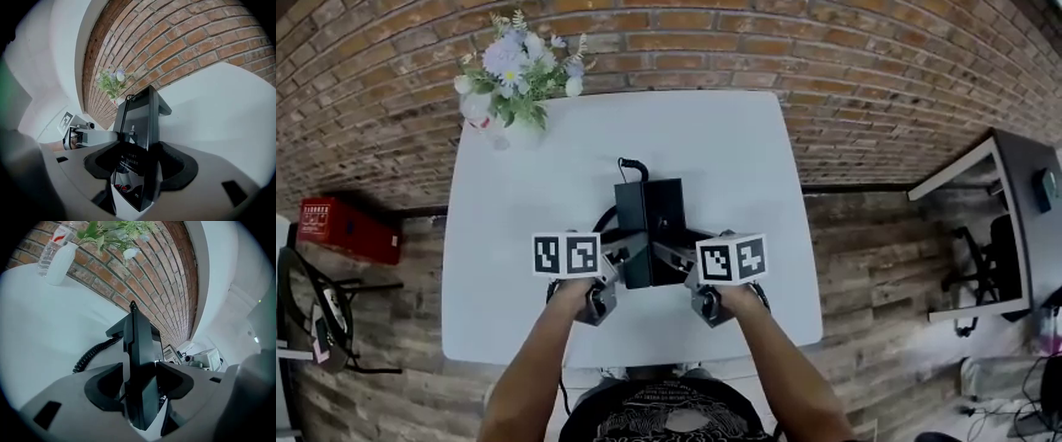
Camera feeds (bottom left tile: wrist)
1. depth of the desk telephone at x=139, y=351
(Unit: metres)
Roughly 0.082 metres
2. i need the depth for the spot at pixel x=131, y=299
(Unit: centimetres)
Roughly 37.9 centimetres
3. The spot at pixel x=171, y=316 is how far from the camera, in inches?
Roughly 26.8 inches
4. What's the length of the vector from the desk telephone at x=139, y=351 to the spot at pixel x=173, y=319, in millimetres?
Roughly 797 millimetres
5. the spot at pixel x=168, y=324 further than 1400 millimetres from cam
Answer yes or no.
No
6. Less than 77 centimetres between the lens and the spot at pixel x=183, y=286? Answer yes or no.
Yes
